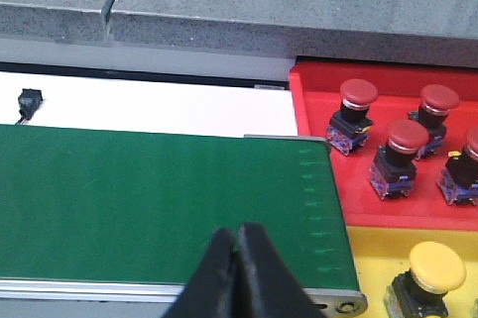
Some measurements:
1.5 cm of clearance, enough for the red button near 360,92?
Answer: no
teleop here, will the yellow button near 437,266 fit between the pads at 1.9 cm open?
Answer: no
